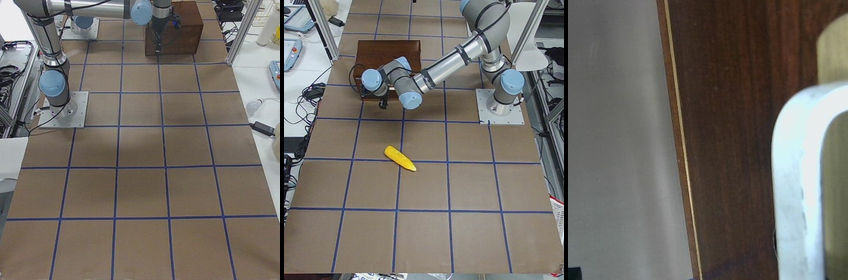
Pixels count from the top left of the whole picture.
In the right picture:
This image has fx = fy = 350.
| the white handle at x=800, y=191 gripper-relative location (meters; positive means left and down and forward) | (-0.034, -0.048, -0.042) |
